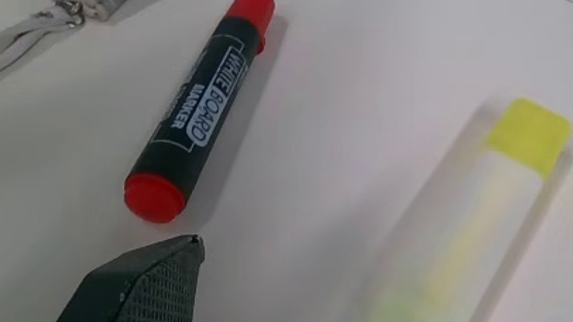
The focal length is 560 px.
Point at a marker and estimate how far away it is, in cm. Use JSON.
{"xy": [170, 165], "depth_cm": 16.0}
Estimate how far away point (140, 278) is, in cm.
7.4
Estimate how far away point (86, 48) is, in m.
0.207
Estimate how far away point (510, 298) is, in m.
0.169
